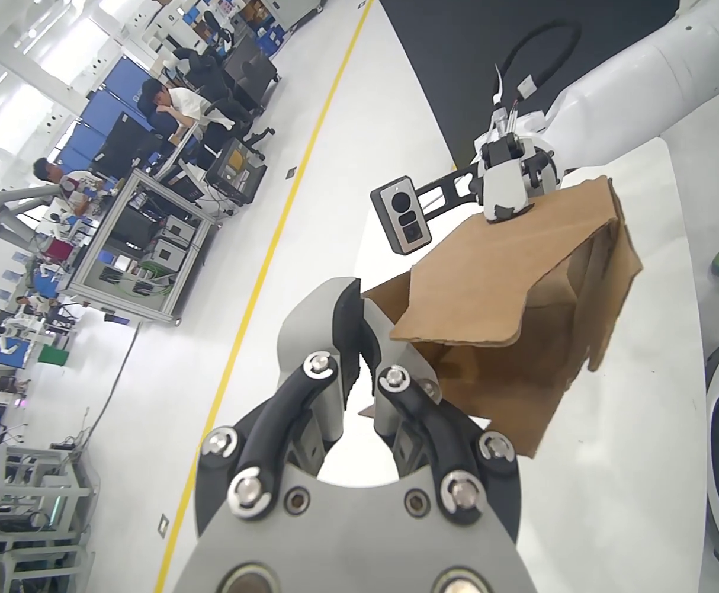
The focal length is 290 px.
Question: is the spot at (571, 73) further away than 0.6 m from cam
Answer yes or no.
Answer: Yes.

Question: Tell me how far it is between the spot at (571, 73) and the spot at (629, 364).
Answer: About 0.97 m.

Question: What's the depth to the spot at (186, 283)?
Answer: About 2.99 m.

